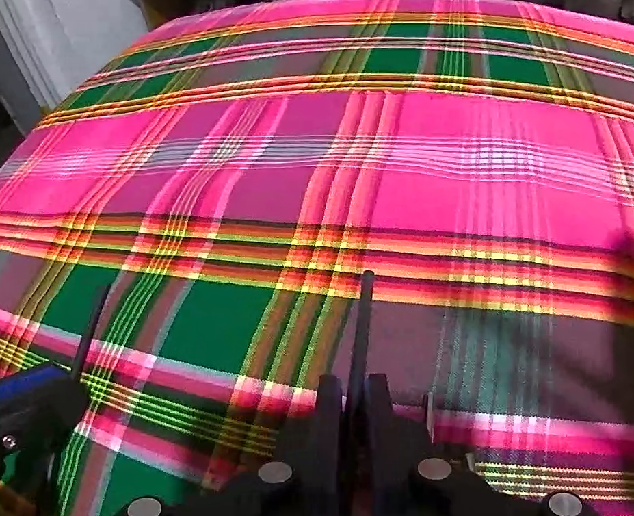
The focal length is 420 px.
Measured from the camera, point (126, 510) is 6 cm away.
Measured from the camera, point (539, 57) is 24 cm away.
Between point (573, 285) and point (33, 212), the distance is 30 cm.
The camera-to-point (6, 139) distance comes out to 219 cm.
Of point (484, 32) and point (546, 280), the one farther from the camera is point (484, 32).
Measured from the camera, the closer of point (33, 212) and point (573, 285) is point (573, 285).
